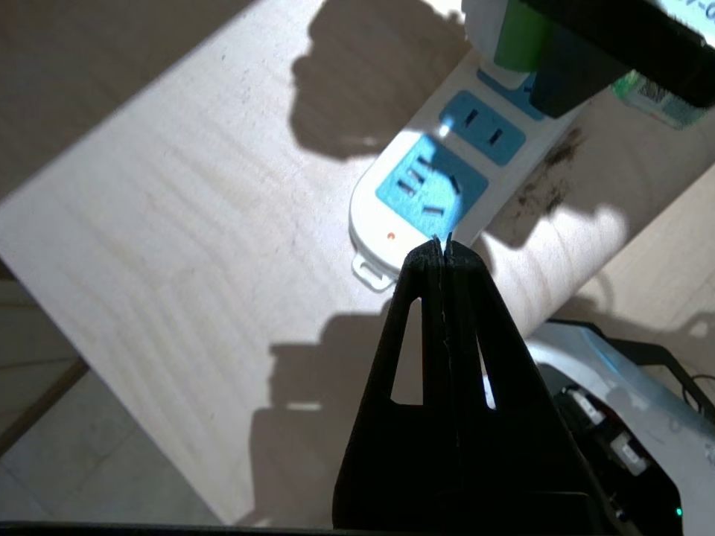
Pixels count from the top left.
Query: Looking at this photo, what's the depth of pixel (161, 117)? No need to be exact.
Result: 24 cm.
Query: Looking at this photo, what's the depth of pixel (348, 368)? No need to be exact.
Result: 22 cm.
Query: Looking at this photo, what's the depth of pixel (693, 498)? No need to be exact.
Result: 62 cm.
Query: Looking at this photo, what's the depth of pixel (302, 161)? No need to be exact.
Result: 23 cm.
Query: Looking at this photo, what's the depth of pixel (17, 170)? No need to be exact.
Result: 24 cm.
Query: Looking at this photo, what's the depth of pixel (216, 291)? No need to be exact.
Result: 23 cm.
